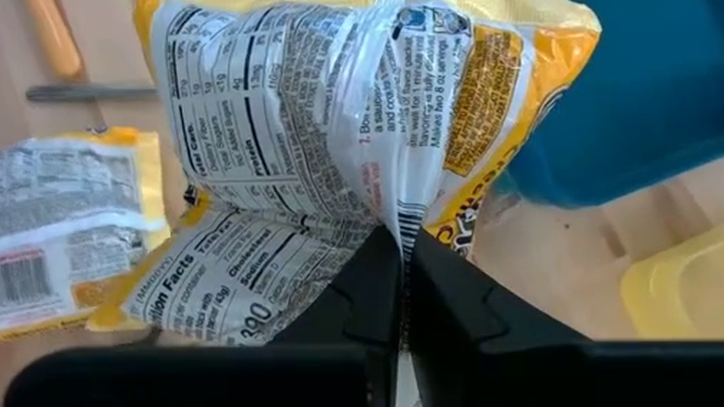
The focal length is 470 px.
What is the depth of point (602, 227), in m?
0.284
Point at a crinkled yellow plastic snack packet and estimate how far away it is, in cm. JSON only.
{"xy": [45, 222], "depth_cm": 24.4}
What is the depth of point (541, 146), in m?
0.293
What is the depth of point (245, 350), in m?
0.036
